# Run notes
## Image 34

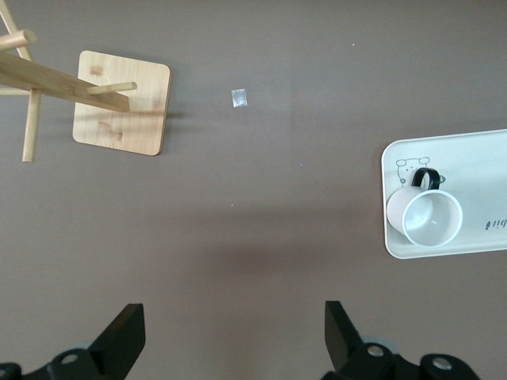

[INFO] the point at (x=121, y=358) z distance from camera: 12.5 cm
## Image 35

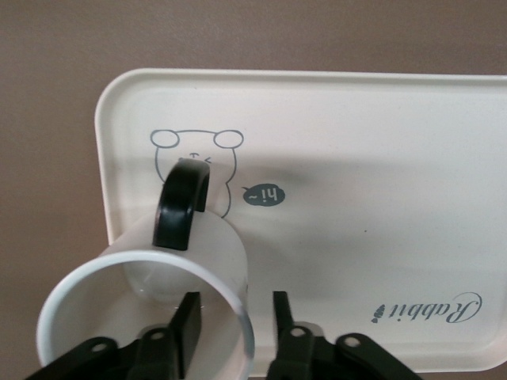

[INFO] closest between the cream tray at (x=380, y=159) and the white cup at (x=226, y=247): the white cup
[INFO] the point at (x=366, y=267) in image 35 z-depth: 22.3 cm
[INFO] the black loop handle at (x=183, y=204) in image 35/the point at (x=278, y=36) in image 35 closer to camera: the black loop handle at (x=183, y=204) in image 35
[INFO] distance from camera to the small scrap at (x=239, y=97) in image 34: 53.4 cm
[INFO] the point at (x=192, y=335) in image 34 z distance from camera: 60.2 cm
